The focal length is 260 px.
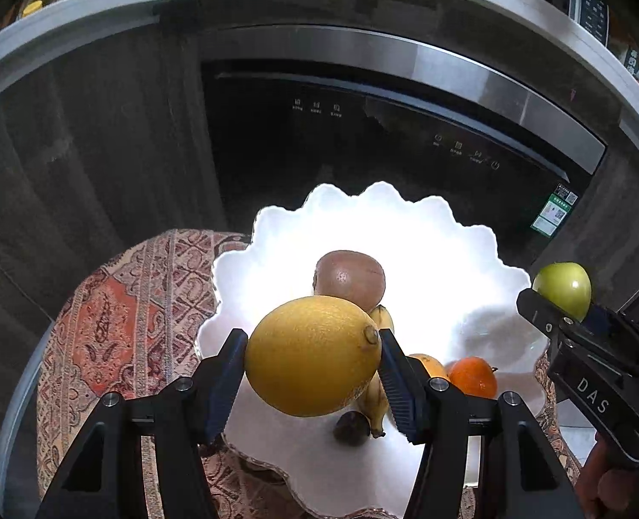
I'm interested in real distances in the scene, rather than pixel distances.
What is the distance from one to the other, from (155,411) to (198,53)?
1.493 feet

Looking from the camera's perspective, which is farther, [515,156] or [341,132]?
[341,132]

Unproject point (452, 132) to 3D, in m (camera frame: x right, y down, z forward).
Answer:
(0.163, -0.155, 0.265)

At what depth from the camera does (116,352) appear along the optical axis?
0.188 m

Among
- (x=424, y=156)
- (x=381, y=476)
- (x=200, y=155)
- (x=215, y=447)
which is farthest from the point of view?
(x=200, y=155)

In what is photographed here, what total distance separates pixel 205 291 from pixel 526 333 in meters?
0.313

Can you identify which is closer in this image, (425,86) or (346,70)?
(425,86)

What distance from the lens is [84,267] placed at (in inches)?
11.07

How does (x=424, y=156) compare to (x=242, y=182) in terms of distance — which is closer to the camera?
(x=424, y=156)

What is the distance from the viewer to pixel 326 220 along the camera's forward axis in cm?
24.9

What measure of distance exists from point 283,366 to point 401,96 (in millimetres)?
314

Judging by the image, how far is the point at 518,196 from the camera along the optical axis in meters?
0.275

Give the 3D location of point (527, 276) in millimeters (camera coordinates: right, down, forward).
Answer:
(203, 15, 197)

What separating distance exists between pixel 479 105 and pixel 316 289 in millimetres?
279

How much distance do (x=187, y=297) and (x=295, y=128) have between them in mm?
269

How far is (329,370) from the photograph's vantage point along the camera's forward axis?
0.082m

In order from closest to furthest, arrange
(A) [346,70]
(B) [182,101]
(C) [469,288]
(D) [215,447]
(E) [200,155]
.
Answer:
(D) [215,447]
(C) [469,288]
(A) [346,70]
(B) [182,101]
(E) [200,155]

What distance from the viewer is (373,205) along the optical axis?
0.848 ft

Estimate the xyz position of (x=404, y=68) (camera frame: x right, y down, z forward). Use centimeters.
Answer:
(9.9, -21.8, 23.1)

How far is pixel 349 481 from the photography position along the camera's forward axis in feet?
0.400

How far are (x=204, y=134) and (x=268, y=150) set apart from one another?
134 millimetres

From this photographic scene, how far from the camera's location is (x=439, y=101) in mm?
248

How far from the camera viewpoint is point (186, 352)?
20.3 cm
